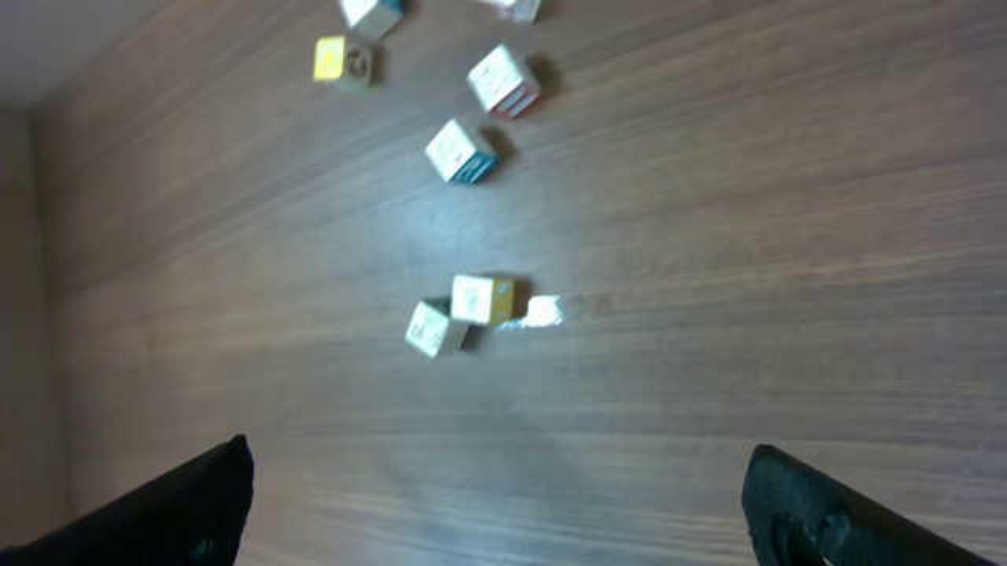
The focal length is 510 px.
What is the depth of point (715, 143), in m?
0.287
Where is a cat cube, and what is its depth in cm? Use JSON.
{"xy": [435, 335], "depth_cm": 35.0}
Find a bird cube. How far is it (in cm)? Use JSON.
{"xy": [501, 79], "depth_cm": 31.7}
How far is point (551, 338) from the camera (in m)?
0.342
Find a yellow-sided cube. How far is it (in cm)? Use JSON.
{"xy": [343, 57], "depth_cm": 38.3}
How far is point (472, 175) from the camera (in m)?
0.352
